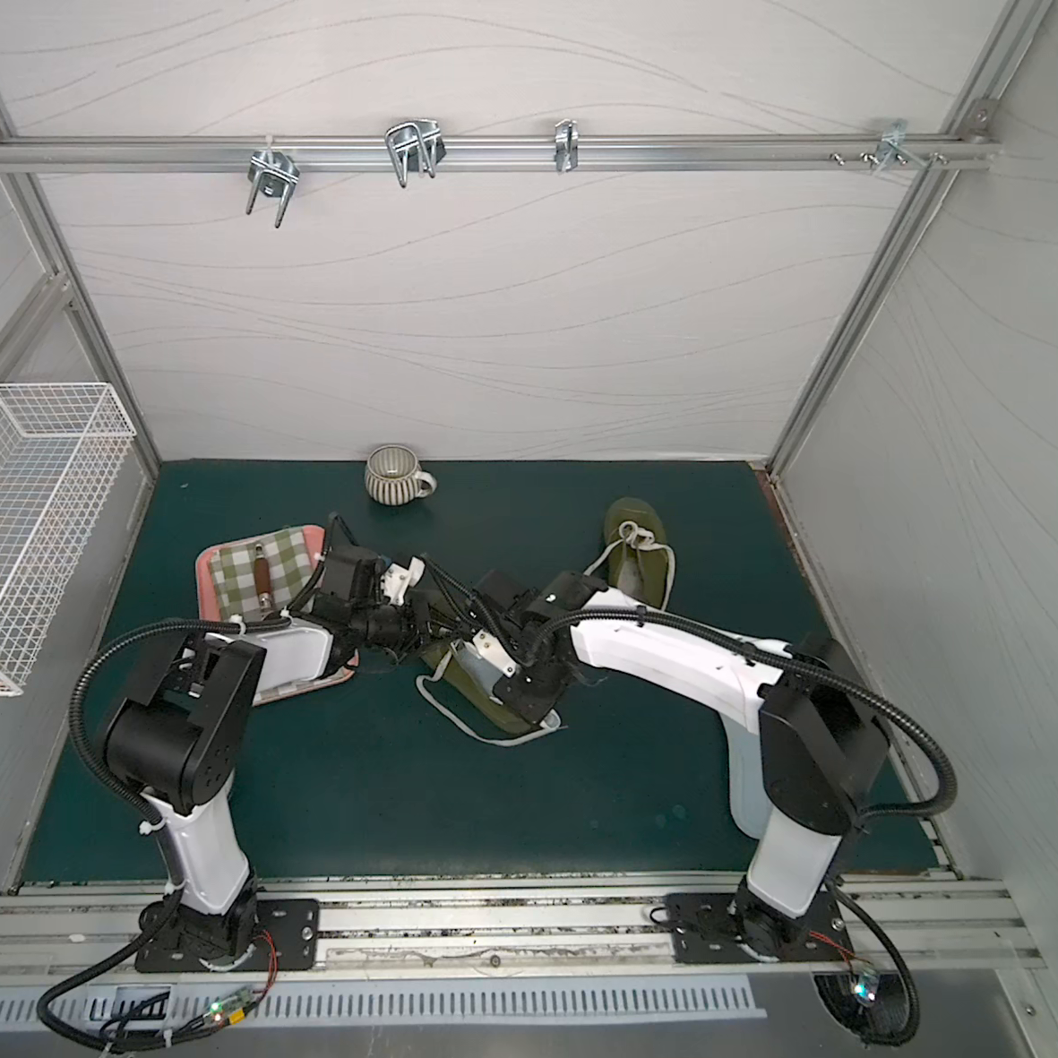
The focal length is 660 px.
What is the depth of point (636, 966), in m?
0.741
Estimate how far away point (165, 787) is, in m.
0.491
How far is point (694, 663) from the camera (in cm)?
52.9
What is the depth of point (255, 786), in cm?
87.8
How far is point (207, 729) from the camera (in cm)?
49.6
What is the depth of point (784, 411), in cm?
118.0
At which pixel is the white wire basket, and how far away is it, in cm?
(19, 478), 77.5 cm
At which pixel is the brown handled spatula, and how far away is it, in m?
(261, 569), 1.062 m
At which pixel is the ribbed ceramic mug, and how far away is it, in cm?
(393, 475), 113.4 cm
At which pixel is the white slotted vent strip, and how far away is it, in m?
(743, 1002), 0.717 m
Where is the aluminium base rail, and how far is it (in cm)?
(372, 931), 76.5 cm
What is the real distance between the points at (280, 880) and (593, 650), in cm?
51.6
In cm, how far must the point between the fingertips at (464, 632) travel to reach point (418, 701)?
12.5
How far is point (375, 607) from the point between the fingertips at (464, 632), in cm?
14.1
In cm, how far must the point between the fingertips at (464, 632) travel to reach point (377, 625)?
14.1
